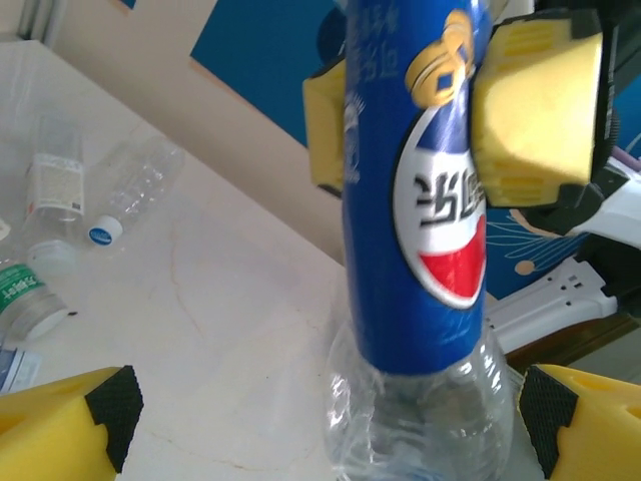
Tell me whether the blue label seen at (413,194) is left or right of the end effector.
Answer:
right
